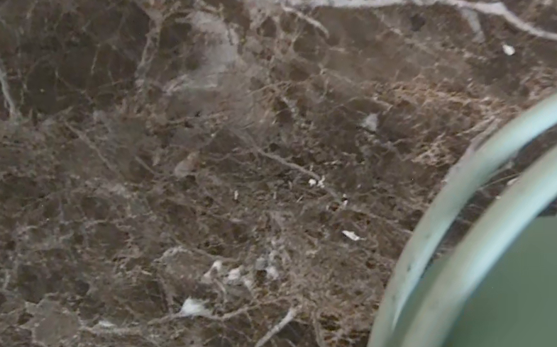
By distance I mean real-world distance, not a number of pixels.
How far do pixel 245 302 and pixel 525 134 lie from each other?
5.89 inches

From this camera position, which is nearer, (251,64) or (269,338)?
(269,338)

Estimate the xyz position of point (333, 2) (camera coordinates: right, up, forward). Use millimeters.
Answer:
(28, 79, 230)

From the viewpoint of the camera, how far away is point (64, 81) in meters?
0.226

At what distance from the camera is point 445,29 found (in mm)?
227

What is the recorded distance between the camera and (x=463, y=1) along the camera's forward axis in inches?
9.03

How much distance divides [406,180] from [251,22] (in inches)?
3.98

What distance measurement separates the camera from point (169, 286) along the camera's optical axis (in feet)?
0.690

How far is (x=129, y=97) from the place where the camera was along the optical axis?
224 mm

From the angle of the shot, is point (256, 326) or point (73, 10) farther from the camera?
point (73, 10)

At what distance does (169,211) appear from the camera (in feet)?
0.707

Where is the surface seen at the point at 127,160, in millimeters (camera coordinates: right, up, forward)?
(-61, 6, 220)

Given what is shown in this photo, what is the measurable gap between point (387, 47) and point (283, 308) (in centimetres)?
12.2

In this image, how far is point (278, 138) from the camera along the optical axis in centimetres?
21.9

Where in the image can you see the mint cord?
(552, 120)

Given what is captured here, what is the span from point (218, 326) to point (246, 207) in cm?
4.6

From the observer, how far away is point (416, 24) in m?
0.228
